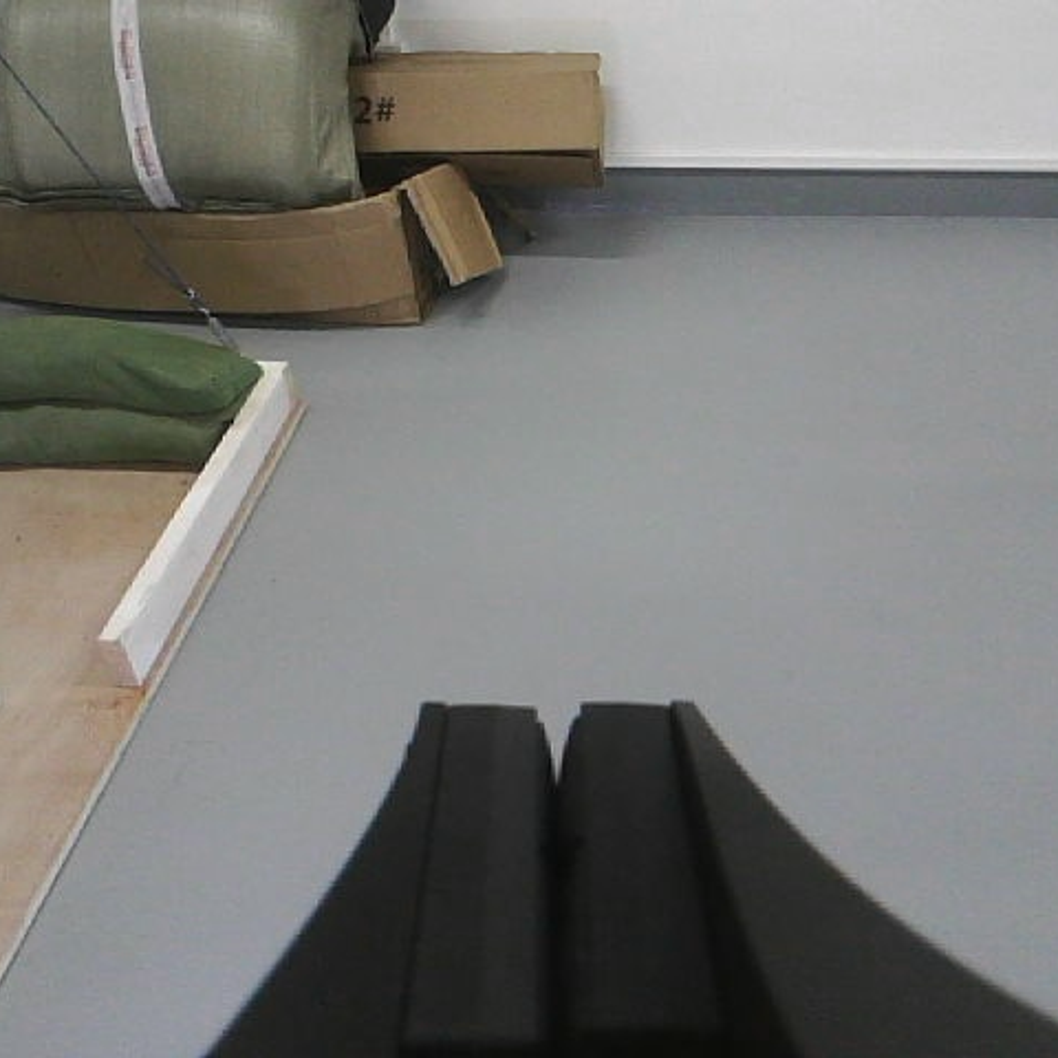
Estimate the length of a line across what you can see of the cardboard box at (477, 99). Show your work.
Actual span ≈ 25.2 cm
Edges: (477, 54), (477, 181)
Span in pixels = 181 − 54 = 127 px
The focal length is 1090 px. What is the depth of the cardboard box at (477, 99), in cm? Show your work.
Depth = focal length × actual span ÷ span in pixels = 1090 × 25.2 ÷ 127 = 216.3 cm
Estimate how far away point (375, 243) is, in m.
2.005
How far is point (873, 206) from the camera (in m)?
2.483
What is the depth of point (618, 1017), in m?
0.092
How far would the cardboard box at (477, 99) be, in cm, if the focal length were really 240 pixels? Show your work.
Depth = focal length × actual span ÷ span in pixels = 240 × 25.2 ÷ 127 = 47.6 cm
